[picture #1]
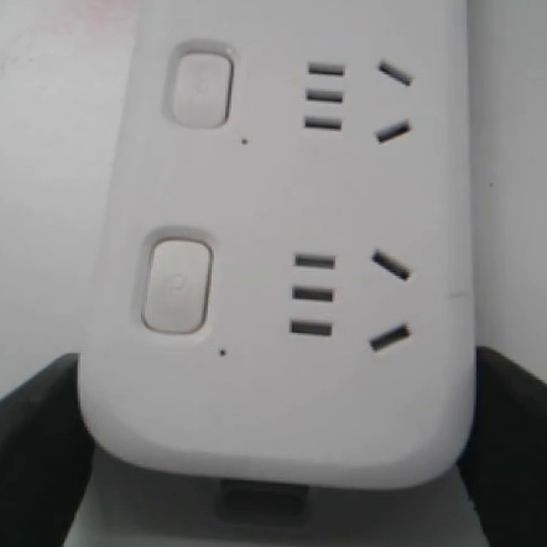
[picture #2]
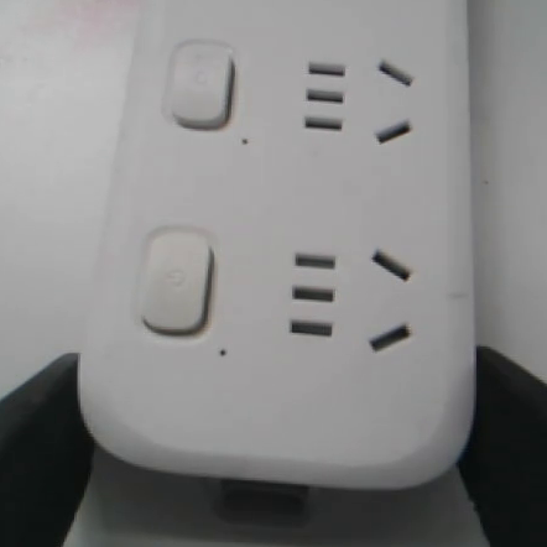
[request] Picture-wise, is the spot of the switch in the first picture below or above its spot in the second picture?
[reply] below
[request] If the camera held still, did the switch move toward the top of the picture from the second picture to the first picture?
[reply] no
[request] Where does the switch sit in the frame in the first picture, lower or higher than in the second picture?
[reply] lower
